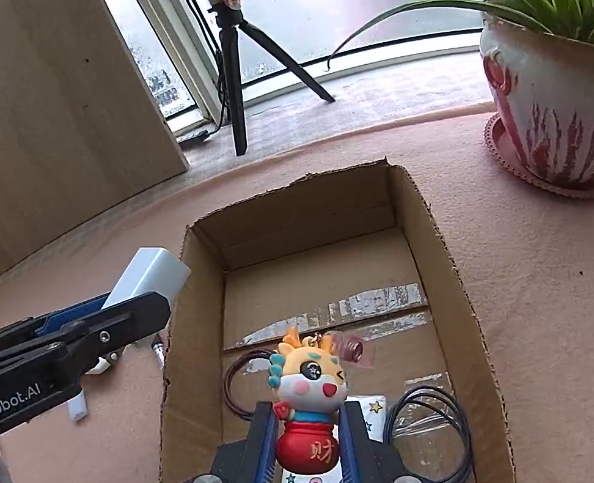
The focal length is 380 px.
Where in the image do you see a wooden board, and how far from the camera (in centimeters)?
(18, 130), 41.9 centimeters

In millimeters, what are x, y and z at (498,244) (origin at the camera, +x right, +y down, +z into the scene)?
(154, -3, 261)

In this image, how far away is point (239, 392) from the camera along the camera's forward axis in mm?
244

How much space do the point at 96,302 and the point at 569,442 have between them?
0.281 meters

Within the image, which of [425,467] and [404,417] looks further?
[404,417]

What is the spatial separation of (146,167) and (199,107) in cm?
14.0

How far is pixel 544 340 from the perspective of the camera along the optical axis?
202 mm

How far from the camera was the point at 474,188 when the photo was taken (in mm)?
307

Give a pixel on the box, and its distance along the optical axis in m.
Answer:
(446, 258), 0.197 m

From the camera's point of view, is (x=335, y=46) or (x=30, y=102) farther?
(x=335, y=46)

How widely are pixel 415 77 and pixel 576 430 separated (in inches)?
18.66

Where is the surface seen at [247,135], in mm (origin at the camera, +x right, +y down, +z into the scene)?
(-68, -147, 502)

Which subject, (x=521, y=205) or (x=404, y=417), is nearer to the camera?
(x=404, y=417)

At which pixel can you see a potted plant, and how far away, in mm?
(568, 93), 194 mm

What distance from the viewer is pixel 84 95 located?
0.411 m

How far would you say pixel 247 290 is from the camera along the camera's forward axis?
0.994ft

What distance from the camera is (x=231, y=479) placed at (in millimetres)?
73

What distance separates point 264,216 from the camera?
29.1cm

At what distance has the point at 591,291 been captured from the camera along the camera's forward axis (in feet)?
0.686

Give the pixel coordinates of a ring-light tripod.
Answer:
[231, 68]

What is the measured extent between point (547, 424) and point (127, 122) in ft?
1.737
